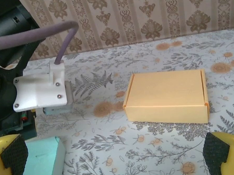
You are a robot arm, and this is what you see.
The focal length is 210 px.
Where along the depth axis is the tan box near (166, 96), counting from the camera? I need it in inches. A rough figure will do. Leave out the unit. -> 15
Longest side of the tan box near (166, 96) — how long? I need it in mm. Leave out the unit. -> 152
